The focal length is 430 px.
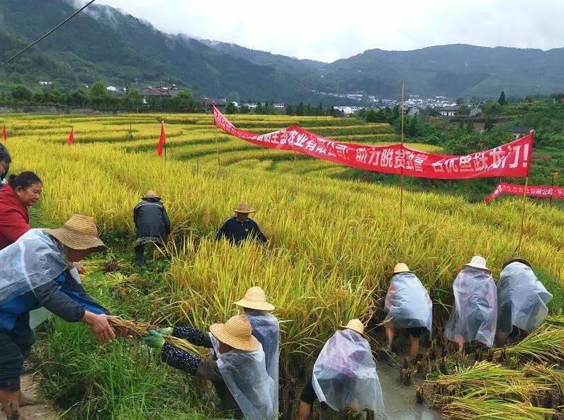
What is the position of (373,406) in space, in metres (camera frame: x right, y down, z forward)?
(0.61, 1.30, 2.87)

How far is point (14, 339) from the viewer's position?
7.59 feet

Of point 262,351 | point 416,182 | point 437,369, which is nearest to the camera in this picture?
point 262,351

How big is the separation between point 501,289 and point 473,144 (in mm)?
17620

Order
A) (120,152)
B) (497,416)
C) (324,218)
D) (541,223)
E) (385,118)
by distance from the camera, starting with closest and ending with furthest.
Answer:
(497,416), (324,218), (541,223), (120,152), (385,118)

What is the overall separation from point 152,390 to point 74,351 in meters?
0.60

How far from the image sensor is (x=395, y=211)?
271 inches

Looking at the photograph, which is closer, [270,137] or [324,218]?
[324,218]

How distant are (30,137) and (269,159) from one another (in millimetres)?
9513

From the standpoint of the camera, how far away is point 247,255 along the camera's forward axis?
3.84 meters

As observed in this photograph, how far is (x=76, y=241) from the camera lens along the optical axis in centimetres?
224

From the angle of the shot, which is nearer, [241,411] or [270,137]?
[241,411]

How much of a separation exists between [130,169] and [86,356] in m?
6.38

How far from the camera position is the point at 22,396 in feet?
8.05

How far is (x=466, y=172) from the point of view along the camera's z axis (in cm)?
702

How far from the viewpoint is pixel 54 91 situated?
155 ft

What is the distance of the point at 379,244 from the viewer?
4.88 metres

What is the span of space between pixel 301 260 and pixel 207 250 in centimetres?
88

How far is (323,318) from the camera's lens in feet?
11.3

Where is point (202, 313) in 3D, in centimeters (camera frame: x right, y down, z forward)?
(-59, 77, 323)

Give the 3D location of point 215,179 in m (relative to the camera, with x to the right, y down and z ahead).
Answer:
(-1.22, -0.55, 7.94)

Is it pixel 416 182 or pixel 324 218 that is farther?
pixel 416 182

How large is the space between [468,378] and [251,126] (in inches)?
1028
